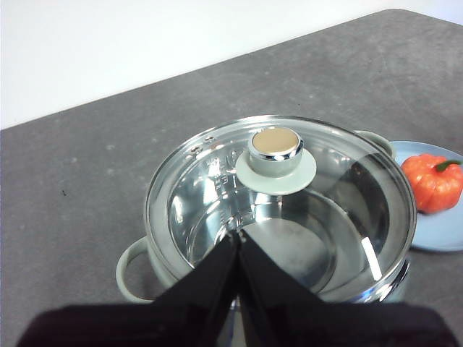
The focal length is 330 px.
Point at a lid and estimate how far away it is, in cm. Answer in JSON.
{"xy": [338, 231], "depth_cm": 36.9}
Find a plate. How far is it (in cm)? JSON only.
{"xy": [439, 230], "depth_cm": 41.1}
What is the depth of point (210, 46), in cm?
80.7
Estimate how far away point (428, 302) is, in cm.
35.5
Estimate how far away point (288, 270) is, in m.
0.375
